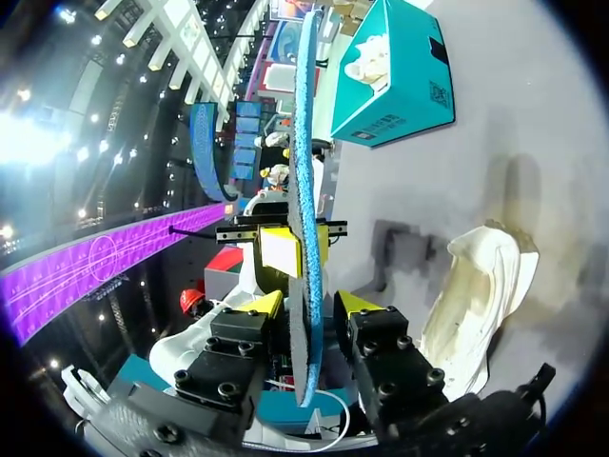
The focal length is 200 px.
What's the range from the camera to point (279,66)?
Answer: It's 618.3 centimetres away.
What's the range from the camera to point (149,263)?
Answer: It's 528.3 centimetres away.
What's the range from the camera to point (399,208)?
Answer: It's 43.1 centimetres away.
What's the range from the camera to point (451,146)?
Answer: It's 26.6 centimetres away.
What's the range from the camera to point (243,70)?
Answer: It's 645.8 centimetres away.
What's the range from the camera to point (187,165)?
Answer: It's 645.1 centimetres away.
